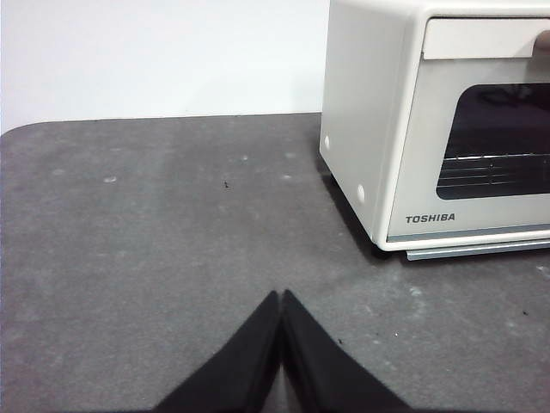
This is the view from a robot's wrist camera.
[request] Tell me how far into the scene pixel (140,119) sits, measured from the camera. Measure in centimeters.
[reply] Roughly 69.7 centimeters
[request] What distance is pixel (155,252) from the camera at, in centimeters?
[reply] Roughly 36.0 centimeters
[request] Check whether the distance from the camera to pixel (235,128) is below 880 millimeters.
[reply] Yes
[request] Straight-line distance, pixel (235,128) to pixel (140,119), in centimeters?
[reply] Roughly 17.9 centimeters
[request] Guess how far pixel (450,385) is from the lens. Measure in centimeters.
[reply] Roughly 24.7 centimeters
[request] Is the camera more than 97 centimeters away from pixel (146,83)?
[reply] No
